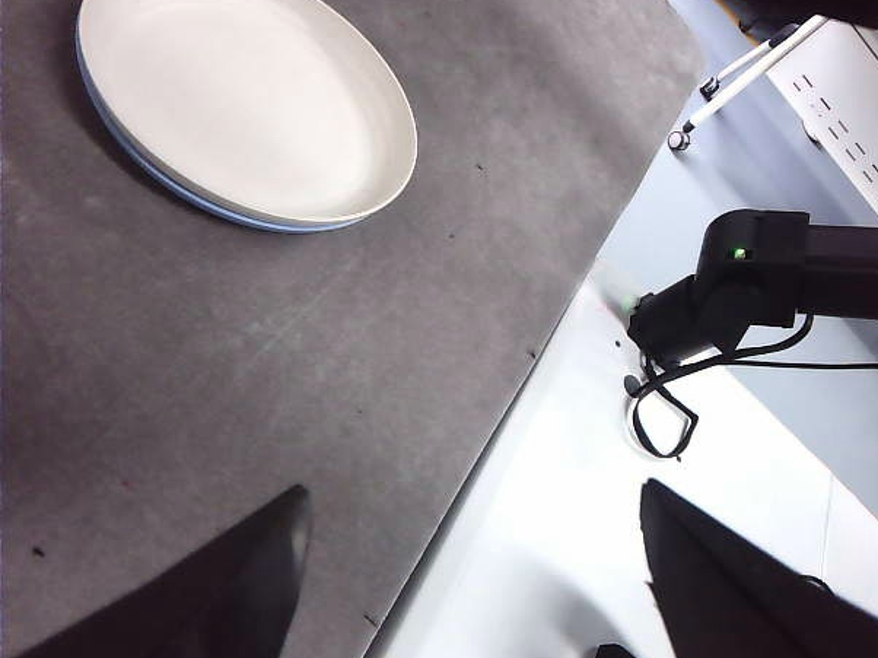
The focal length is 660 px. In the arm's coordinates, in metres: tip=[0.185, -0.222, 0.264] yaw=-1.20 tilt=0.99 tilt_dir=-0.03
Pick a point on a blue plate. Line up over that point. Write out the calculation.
Blue plate: at (145, 164)
Going straight down, the gripper lands at: (213, 638)
Error right in the picture ≈ -0.083 m
Error up in the picture ≈ 0.224 m
Picture right, in the arm's axes = (cos(yaw), sin(yaw)) = (cos(-1.20), sin(-1.20)) = (0.362, -0.932)
Picture up, in the arm's axes = (-sin(yaw), cos(yaw)) = (0.932, 0.362)
Move = error right × picture right + error up × picture up = -0.083 × (0.362, -0.932) + 0.224 × (0.932, 0.362) = (0.179, 0.158) m
New position = tip + move = (0.185, -0.222) + (0.179, 0.158) = (0.364, -0.064) m
Distance to move = √(0.179² + 0.158²) = 0.239 m
Already lined up (within 0.02 m)? 0.239 ≥ 0.02, so no
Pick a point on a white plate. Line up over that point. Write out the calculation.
White plate: at (239, 102)
Going straight down, the gripper lands at: (213, 638)
Error right in the picture ≈ -0.045 m, ignoring height (the point only appears right of the landing spot because of the viewpoint)
Error up in the picture ≈ 0.307 m
Picture right, in the arm's axes = (cos(yaw), sin(yaw)) = (cos(-1.20), sin(-1.20)) = (0.362, -0.932)
Picture up, in the arm's axes = (-sin(yaw), cos(yaw)) = (0.932, 0.362)
Move = error right × picture right + error up × picture up = -0.045 × (0.362, -0.932) + 0.307 × (0.932, 0.362) = (0.270, 0.153) m
New position = tip + move = (0.185, -0.222) + (0.270, 0.153) = (0.455, -0.069) m
Distance to move = √(0.270² + 0.153²) = 0.310 m
Already lined up (within 0.02 m)? 0.310 ≥ 0.02, so no
